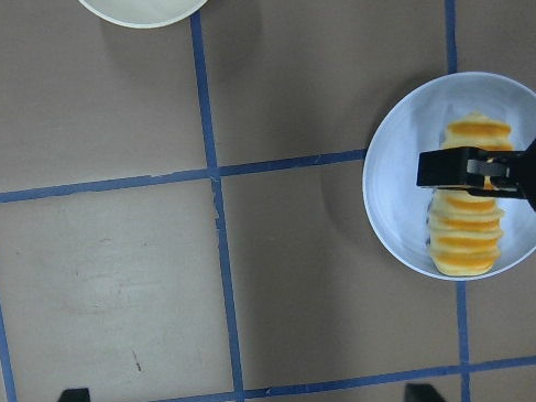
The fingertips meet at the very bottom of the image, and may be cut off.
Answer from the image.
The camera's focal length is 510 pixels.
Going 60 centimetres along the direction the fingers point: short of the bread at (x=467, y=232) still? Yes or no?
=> No.
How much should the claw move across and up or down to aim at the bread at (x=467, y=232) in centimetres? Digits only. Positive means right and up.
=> (23.0, 0.4)
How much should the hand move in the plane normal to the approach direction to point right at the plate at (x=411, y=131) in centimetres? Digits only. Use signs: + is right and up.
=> (18.8, 9.9)
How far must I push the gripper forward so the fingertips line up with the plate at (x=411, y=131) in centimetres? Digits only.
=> 35.7
